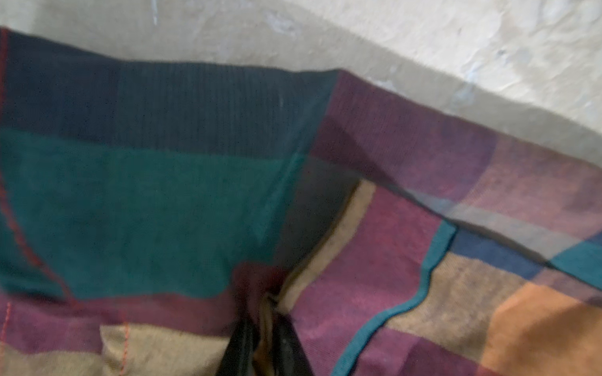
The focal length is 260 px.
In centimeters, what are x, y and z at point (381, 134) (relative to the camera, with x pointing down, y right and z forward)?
(-1.6, 2.6, 9.2)

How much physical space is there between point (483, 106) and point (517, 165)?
2.2 centimetres

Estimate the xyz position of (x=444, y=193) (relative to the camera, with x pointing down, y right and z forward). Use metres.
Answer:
(0.002, 0.049, 0.101)

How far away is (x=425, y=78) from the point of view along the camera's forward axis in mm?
93

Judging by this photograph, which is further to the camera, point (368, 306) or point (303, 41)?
point (368, 306)

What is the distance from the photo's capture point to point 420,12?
0.087 meters

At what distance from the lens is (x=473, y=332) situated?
0.119 metres

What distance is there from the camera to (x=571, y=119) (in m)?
0.105

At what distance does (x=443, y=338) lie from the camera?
0.390ft

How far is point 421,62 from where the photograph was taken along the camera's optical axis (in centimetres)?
9.1

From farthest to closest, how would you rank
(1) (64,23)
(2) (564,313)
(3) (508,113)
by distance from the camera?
(2) (564,313)
(3) (508,113)
(1) (64,23)

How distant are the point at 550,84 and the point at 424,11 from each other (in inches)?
1.95

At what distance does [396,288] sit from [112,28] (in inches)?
4.97

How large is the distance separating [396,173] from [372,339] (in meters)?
0.066

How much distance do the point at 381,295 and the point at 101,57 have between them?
0.121m

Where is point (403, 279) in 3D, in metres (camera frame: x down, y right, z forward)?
(0.032, 0.037, 0.105)

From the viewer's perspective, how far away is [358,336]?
0.111m

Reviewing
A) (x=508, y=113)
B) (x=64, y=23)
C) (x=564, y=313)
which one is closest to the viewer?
(x=64, y=23)

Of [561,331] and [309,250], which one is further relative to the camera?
[561,331]

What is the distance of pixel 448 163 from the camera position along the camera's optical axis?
0.318ft

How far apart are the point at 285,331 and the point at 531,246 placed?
9.8cm

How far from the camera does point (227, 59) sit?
0.266ft
